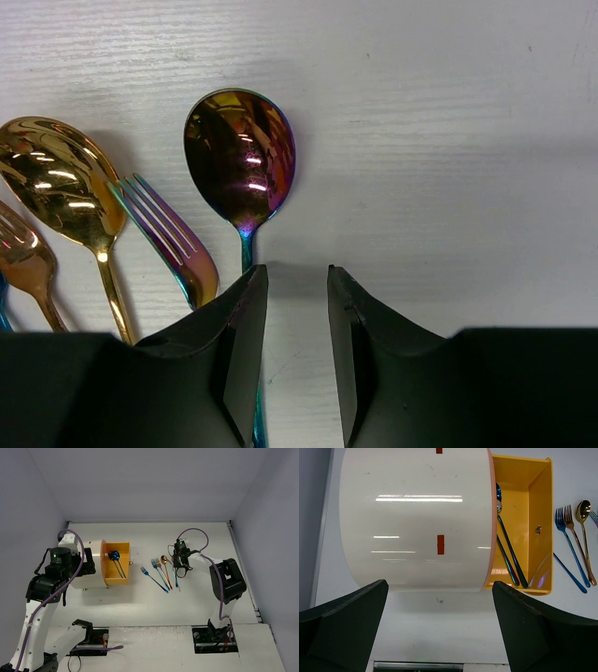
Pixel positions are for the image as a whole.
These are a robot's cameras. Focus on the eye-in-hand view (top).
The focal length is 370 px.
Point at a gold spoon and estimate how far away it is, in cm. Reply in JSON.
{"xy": [56, 177], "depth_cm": 12.5}
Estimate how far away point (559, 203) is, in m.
0.146
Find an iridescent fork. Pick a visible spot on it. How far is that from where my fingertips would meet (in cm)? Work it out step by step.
Where the fingertips would meet: pixel (296, 274), depth ≈ 14.9 cm
Iridescent fork: pixel (173, 238), depth ≈ 14.4 cm
Ahead = object depth - fingertip depth = 14.4 - 14.9 = -0.5 cm
Right of the fingertips ≈ -4.8 cm
Down from the fingertips ≈ -1.5 cm
Total distance = √(ahead² + right² + down²) = √((-0.5)² + (-4.8)² + (-1.5)²) = 5.1 cm
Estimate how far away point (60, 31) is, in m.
0.132
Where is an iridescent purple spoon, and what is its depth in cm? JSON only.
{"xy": [239, 154], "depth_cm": 12.5}
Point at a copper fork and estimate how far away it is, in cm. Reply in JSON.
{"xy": [23, 261], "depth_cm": 15.0}
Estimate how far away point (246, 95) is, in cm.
12.3
